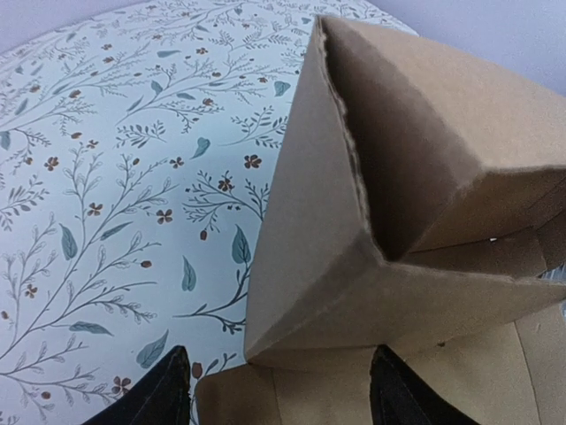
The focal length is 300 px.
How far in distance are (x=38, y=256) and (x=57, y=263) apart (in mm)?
22

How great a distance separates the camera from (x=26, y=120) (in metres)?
0.250

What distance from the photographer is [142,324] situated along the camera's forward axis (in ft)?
0.603

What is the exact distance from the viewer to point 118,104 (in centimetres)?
28.2

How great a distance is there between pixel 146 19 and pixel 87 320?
1.457 ft

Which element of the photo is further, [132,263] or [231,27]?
[231,27]

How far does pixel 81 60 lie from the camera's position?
0.314 m

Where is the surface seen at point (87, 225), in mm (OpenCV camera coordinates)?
(-157, 14, 210)

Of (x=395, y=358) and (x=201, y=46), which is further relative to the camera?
(x=201, y=46)

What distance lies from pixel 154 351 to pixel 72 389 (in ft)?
0.228

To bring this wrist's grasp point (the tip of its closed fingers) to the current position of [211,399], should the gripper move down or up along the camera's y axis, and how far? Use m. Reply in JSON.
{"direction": "down", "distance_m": 0.073}

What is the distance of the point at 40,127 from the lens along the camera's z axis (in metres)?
0.249

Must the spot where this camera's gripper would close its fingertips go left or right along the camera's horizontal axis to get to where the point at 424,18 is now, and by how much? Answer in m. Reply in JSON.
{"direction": "right", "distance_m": 0.347}

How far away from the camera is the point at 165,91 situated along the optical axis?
0.992ft

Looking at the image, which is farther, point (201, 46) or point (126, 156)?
point (201, 46)

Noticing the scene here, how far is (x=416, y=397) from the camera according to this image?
60mm

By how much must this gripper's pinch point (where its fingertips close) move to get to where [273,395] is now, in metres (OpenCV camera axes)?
(-0.005, 0.072, 0.083)

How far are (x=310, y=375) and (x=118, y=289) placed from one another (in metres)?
0.150

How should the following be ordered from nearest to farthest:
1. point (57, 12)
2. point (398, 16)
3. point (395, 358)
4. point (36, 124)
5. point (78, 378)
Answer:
1. point (395, 358)
2. point (78, 378)
3. point (36, 124)
4. point (57, 12)
5. point (398, 16)

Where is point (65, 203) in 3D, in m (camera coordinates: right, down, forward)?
(-0.186, -0.004, 0.215)

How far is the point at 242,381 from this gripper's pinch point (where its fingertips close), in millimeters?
108

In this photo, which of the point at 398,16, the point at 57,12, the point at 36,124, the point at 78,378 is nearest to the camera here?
the point at 78,378

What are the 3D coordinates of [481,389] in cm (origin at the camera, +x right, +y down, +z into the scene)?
(17.8, 16.0, 19.3)

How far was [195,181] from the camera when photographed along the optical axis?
9.85 inches

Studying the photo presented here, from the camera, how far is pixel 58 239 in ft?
0.651

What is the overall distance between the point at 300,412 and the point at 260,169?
0.658 ft

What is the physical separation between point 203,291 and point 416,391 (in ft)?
0.552
